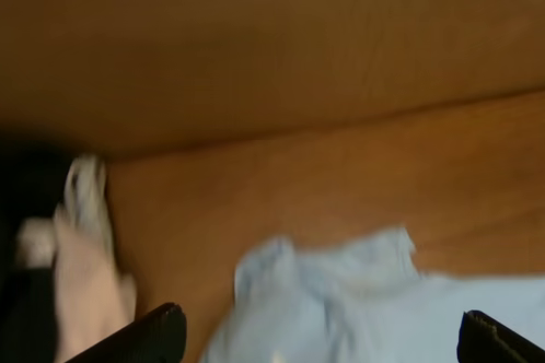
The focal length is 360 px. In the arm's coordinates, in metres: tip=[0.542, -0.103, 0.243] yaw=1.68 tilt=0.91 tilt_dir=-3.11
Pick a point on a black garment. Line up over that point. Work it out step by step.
Black garment: at (21, 168)
Where the gripper would land: (296, 356)
Error right in the picture ~ -0.230 m
Error up in the picture ~ 0.133 m
Picture right, in the arm's axes = (cos(yaw), sin(yaw)) = (cos(1.68), sin(1.68)) = (-0.109, 0.994)
Picture up, in the arm's axes = (-sin(yaw), cos(yaw)) = (-0.994, -0.109)
Move = error right * picture right + error up * picture up = -0.230 * (-0.109, 0.994) + 0.133 * (-0.994, -0.109) = (-0.107, -0.243) m
Target = tip + move = (0.542, -0.103) + (-0.107, -0.243) = (0.435, -0.346) m
Length of the move = sqrt((-0.107)**2 + (-0.243)**2) = 0.266 m
Lined up before moving (within 0.02 m)? 0.266 >= 0.02, so no
